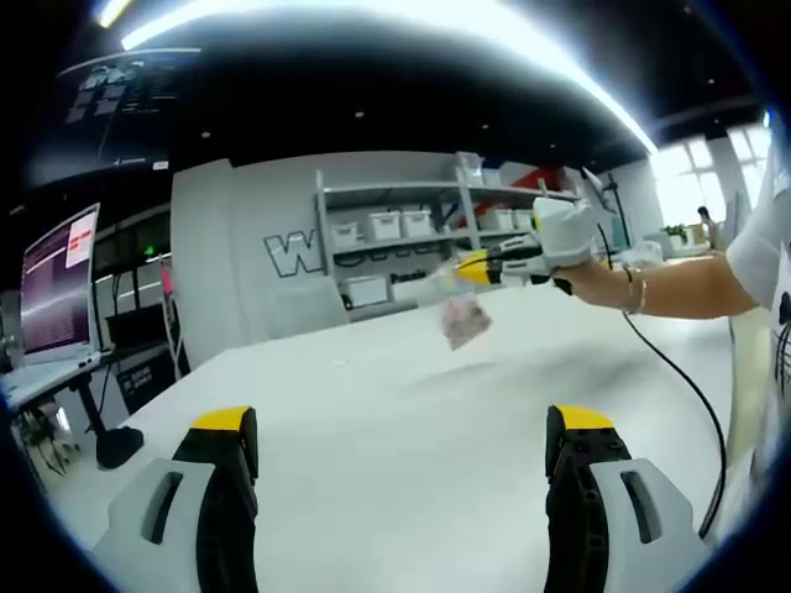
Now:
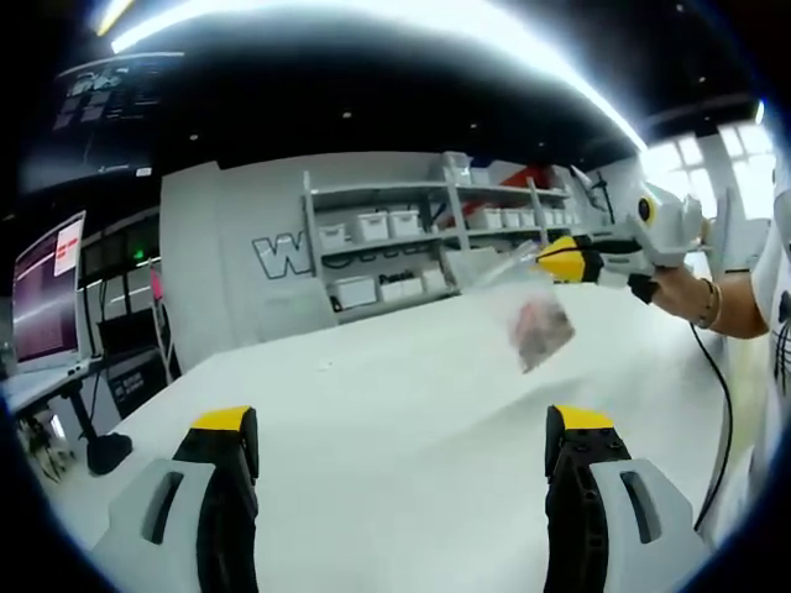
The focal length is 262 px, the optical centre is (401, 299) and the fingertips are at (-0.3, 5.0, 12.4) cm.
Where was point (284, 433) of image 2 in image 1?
[287, 431]
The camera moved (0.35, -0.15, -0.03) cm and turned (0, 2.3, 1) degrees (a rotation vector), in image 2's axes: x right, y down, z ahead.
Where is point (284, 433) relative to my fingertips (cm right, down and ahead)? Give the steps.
Same point in image 1: (287, 431)
Lens distortion: too large to triangulate
Depth by eye ≈ 26.3 cm
Right of the camera ≈ -14.0 cm
Down from the camera ≈ 16.1 cm
From the fingertips = (right, down, depth) − fingertips = (-14.0, 16.1, 26.3) − (-0.3, 5.0, 12.4) = (-13.7, 11.1, 13.9) cm
Would closing now pinch that exact spot? no
